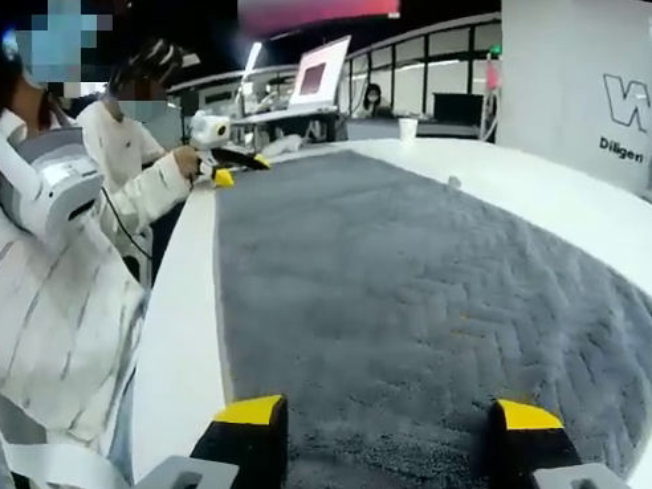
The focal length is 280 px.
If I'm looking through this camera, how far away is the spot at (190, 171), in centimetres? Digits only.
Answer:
56.8
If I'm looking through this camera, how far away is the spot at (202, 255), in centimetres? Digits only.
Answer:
27.6
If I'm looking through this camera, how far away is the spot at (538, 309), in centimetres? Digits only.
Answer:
14.5
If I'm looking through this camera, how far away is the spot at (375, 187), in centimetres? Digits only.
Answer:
40.3
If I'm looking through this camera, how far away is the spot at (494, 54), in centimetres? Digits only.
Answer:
258.5
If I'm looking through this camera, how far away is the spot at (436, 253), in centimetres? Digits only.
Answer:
22.3
